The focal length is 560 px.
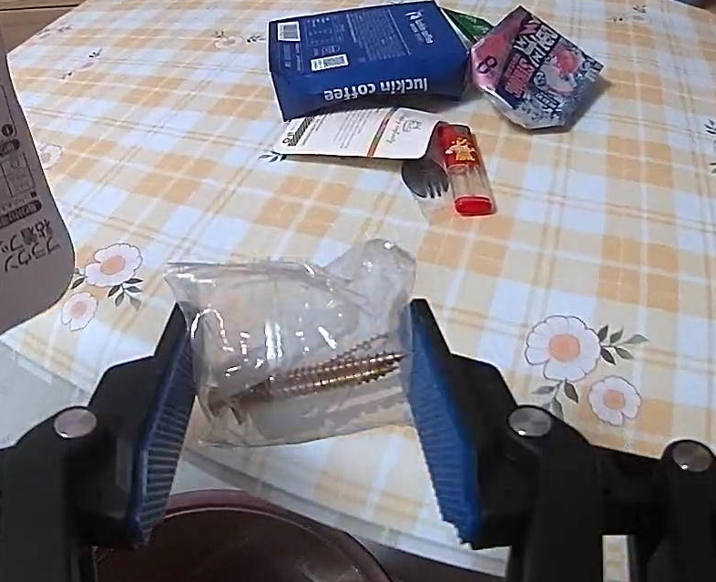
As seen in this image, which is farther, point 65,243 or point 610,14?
point 610,14

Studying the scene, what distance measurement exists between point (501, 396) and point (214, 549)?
1.462ft

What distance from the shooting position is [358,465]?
24.8 centimetres

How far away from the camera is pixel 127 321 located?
0.30 metres

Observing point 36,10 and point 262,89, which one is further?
point 36,10

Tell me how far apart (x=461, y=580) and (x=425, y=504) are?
463 millimetres

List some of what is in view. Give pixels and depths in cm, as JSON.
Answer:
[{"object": "white paper packet", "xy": [354, 134], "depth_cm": 37.0}, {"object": "red lighter", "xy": [460, 168], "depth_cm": 35.2}, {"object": "blue coffee box", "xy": [364, 56], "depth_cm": 39.3}, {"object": "crumpled snack wrapper", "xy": [537, 65], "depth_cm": 39.0}, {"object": "checked tablecloth", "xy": [710, 233], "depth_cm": 30.2}]

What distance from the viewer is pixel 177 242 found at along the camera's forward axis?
1.121 ft

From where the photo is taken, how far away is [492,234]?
32.4 cm

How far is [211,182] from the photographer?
37.6cm

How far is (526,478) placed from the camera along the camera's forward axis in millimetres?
77

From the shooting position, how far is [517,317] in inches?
11.20

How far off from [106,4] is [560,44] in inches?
24.67

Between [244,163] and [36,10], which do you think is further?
[36,10]

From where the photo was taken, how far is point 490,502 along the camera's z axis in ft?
0.24

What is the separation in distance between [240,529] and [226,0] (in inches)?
22.86

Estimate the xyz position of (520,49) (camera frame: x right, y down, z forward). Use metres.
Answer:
(0.129, -0.178, 0.389)

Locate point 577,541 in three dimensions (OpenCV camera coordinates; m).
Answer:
(0.027, 0.032, 0.061)
